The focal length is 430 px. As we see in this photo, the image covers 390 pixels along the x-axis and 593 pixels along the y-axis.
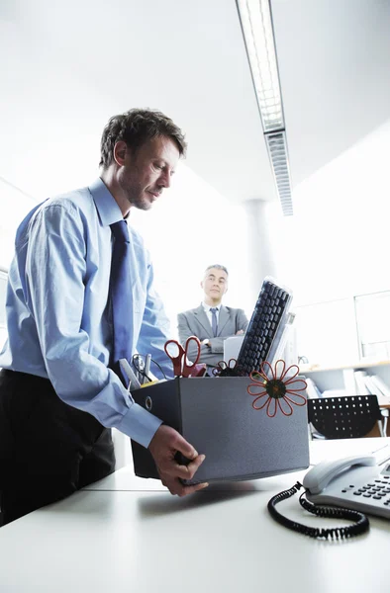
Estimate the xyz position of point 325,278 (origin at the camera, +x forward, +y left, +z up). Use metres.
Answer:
(7.40, -2.24, 0.32)

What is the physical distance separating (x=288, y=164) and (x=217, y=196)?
1.09m

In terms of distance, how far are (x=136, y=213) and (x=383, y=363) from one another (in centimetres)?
321

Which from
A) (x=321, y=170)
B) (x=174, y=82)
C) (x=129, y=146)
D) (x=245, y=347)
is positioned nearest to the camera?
(x=245, y=347)

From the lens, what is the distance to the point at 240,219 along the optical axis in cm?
505

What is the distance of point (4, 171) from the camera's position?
166 inches

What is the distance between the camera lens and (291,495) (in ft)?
2.59

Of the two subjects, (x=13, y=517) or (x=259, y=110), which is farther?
(x=259, y=110)

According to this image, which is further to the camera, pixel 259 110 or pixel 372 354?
pixel 372 354

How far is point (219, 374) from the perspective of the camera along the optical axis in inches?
38.1

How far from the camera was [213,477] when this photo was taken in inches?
31.8

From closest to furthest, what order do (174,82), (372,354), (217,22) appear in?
1. (217,22)
2. (174,82)
3. (372,354)

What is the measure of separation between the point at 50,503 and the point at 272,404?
510 mm

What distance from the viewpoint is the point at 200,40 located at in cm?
261

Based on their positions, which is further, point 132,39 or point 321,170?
point 321,170

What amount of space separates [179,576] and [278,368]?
0.65m

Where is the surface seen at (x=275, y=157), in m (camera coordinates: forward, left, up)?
(3.98, -0.75, 1.29)

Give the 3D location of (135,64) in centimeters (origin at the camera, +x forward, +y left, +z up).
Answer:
(277, 39, 150)

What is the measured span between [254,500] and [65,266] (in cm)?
62

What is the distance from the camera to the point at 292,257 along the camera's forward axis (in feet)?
22.9

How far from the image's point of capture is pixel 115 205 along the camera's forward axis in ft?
4.01

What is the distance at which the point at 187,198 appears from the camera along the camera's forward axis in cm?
497

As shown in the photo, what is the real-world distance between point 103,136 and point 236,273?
5.45 m
